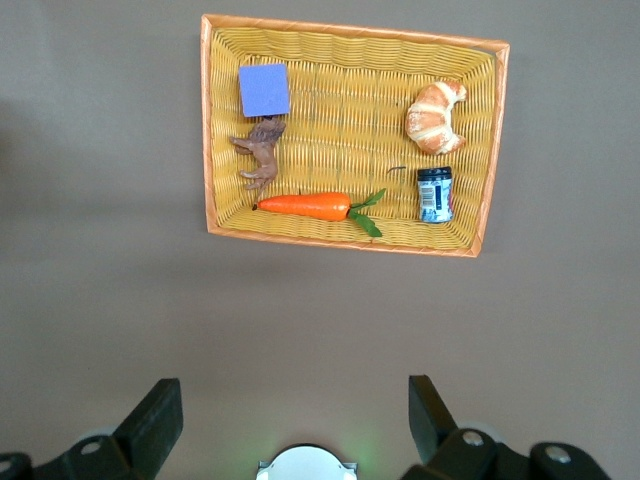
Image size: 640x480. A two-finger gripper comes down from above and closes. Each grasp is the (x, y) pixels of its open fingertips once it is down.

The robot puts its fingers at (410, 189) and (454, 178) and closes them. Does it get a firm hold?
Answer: Yes

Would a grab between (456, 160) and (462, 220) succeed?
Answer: No

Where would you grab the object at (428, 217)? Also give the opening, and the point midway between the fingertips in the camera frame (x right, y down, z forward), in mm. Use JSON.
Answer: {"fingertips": [[411, 196], [454, 192]], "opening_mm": 64, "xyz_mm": [164, -70, 576]}

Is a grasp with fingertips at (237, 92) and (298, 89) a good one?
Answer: Yes

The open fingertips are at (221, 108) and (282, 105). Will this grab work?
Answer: No

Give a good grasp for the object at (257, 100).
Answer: [[237, 94], [298, 92]]

